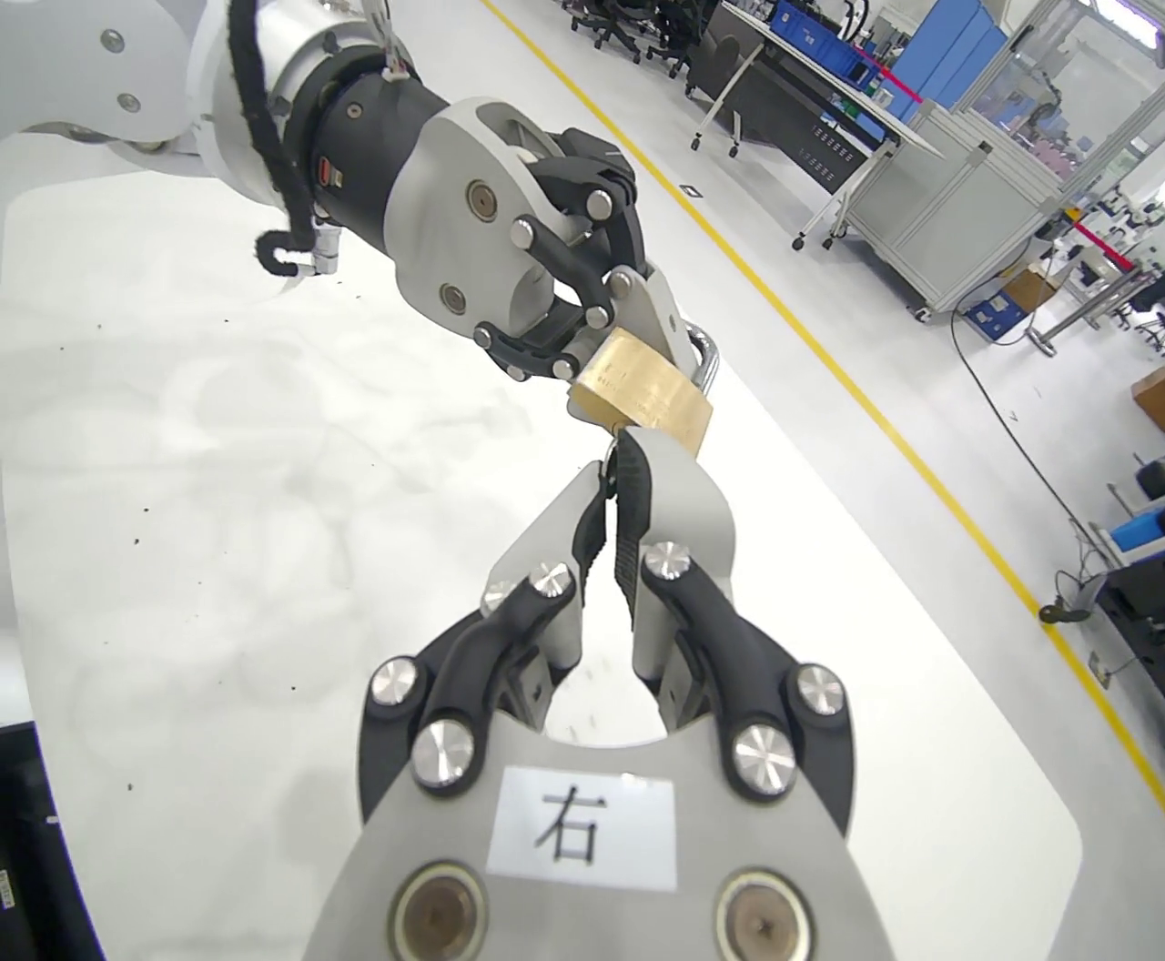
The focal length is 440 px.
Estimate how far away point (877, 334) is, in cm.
237.4
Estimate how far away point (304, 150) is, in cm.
13.2
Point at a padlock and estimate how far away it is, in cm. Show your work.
Location: (646, 395)
Opposite edges: (587, 364), (704, 435)
Size in the image = sqrt((704 - 587)^2 + (435 - 364)^2) = 137 px
Actual size ≈ 4.6 cm
Depth = focal length * actual size / size in the image = 440 * 4.6 / 137 = 14.8 cm
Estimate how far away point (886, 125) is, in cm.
215.7
